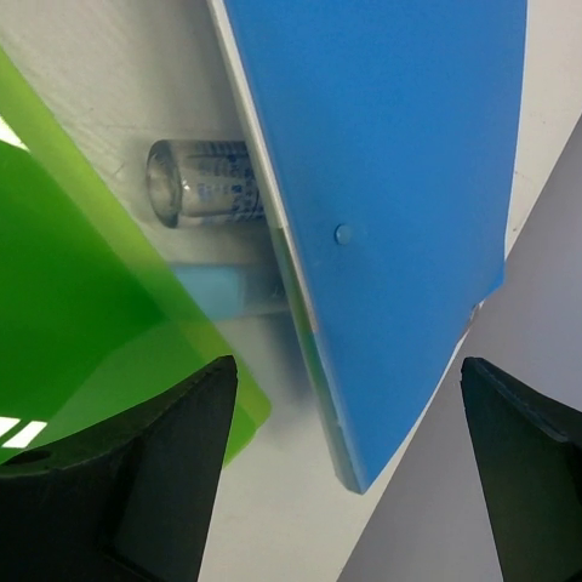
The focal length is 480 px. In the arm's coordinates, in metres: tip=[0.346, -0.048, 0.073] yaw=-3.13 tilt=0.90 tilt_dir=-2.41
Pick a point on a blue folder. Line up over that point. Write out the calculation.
Blue folder: at (384, 182)
Going straight down, the gripper lands at: (223, 311)
Gap right in the image ≈ 0.059 m
Gap up in the image ≈ 0.052 m
Image right, in the arm's axes = (cos(yaw), sin(yaw)) = (cos(-3.13), sin(-3.13)) = (-1.000, -0.012)
Image up, in the arm's axes = (-sin(yaw), cos(yaw)) = (0.012, -1.000)
Move = gap right × image right + gap up × image up = 0.059 × (-1.000, -0.012) + 0.052 × (0.012, -1.000) = (-0.058, -0.053) m
Target = tip + move = (0.346, -0.048) + (-0.058, -0.053) = (0.288, -0.101) m
Length of the move = √((-0.058)² + (-0.053)²) = 0.079 m
Already lined up (within 0.02 m)? 0.079 ≥ 0.02, so no
